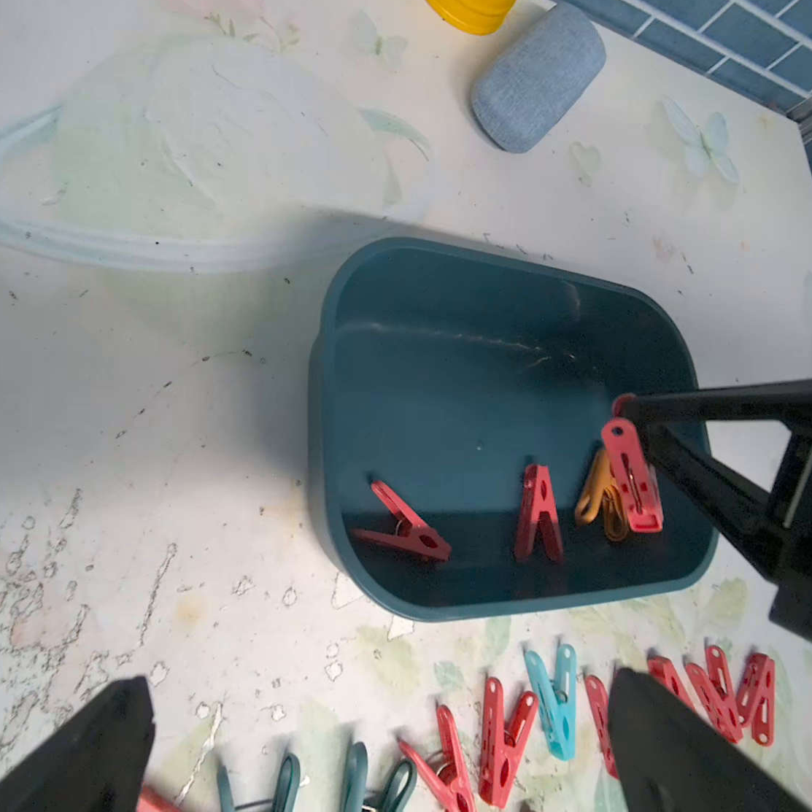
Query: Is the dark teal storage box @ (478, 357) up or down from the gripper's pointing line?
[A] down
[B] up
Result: [A]
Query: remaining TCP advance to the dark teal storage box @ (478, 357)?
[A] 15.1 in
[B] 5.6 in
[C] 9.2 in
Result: [C]
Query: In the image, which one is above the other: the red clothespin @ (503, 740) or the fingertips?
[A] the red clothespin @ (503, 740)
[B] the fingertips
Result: [B]
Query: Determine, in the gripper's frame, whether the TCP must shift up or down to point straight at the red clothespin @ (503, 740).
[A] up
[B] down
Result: [B]
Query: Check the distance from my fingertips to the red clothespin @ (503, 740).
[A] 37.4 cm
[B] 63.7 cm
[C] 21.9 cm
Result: [C]
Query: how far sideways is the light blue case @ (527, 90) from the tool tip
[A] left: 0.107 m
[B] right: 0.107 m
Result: [B]
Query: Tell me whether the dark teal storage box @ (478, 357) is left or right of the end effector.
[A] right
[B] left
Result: [A]
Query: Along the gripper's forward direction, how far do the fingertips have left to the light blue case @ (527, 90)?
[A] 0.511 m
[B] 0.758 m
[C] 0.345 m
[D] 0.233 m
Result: [C]
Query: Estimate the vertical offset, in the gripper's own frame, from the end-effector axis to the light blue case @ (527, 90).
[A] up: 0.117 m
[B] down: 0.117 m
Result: [A]
